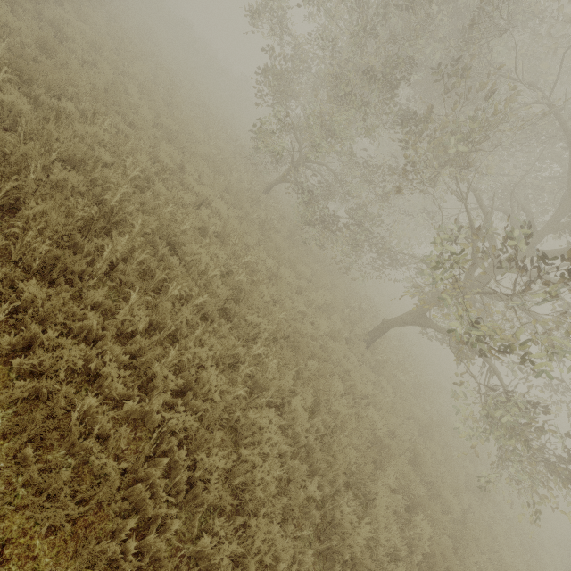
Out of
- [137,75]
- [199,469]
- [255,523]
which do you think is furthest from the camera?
[137,75]

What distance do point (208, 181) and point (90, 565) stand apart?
379 inches

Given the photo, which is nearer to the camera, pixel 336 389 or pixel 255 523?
pixel 255 523

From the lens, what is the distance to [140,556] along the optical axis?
292cm

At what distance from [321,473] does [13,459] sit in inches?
177

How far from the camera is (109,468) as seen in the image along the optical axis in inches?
116

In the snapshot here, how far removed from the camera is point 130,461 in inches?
135

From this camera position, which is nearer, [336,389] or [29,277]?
[29,277]

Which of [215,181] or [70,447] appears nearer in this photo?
[70,447]

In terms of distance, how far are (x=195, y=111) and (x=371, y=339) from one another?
14286 mm

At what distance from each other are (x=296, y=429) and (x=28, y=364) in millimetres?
4093

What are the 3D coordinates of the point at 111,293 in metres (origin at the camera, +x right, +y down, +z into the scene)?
(-2.87, 0.14, 4.72)

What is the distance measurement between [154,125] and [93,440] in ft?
34.8

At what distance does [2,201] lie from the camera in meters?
4.14

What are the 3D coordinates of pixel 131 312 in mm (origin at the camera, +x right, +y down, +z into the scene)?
(-2382, 421, 4418)

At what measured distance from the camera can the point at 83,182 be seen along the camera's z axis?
17.1 ft

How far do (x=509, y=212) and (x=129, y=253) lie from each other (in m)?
11.5

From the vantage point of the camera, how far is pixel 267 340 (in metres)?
6.56

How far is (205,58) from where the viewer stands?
27.6 metres

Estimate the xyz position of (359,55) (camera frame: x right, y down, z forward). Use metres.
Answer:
(2.45, -7.56, 9.39)

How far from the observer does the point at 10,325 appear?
3430 millimetres

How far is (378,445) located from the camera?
733cm

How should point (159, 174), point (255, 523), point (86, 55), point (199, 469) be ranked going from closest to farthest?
1. point (255, 523)
2. point (199, 469)
3. point (159, 174)
4. point (86, 55)
